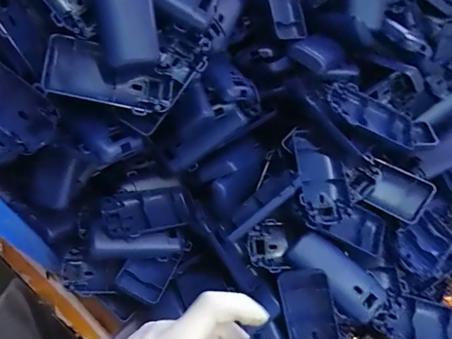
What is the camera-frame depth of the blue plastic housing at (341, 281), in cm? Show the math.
Edges: (301, 237), (377, 314)
Actual span across the view ≈ 10.7 cm
Span in the image = √((377 − 301)² + (314 − 237)²) = 108 px
Focal length ≈ 380 px
Distance = focal length × actual span ÷ span in the image = 380 × 10.7 ÷ 108 = 37.6 cm
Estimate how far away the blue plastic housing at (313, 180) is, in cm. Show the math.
Edges: (303, 137), (314, 227)
Actual span across the view ≈ 9.1 cm
Span in the image = √((314 − 303)² + (227 − 137)²) = 91 px
Distance = focal length × actual span ÷ span in the image = 380 × 9.1 ÷ 91 = 38.0 cm
